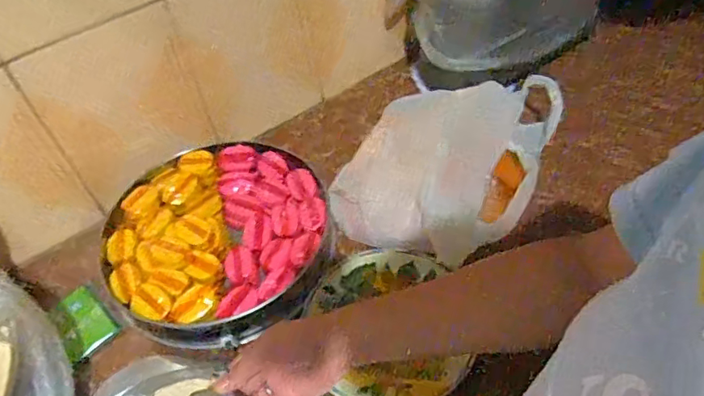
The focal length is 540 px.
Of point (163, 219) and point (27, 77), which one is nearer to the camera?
point (27, 77)

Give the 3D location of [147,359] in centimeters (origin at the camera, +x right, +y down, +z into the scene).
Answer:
(-23.8, 18.7, 62.6)

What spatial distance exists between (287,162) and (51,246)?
0.340 m

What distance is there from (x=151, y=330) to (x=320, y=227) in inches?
9.34

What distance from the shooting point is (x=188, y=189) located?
2.412 feet

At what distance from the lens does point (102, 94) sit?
689 mm

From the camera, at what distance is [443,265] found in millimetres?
679

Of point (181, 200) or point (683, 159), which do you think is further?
point (181, 200)

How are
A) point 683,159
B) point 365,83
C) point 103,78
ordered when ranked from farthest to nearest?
point 365,83, point 103,78, point 683,159

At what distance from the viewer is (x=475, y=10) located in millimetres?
780

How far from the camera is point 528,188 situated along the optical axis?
73.2 centimetres

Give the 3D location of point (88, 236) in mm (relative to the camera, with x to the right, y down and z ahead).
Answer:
(-368, 54, 752)

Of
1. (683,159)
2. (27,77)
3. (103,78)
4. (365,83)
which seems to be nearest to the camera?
(683,159)

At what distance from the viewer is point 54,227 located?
2.398 ft

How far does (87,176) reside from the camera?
29.23 inches

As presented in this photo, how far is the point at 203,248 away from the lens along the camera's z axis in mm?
671

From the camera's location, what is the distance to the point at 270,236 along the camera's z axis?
686 mm

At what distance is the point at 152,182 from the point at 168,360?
9.49 inches

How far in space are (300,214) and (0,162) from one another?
1.201ft

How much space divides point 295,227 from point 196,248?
0.125 metres

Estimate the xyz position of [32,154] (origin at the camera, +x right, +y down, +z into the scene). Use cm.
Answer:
(-39.8, -5.4, 67.1)

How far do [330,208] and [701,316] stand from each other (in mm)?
527

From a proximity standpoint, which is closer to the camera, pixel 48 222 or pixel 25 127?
pixel 25 127
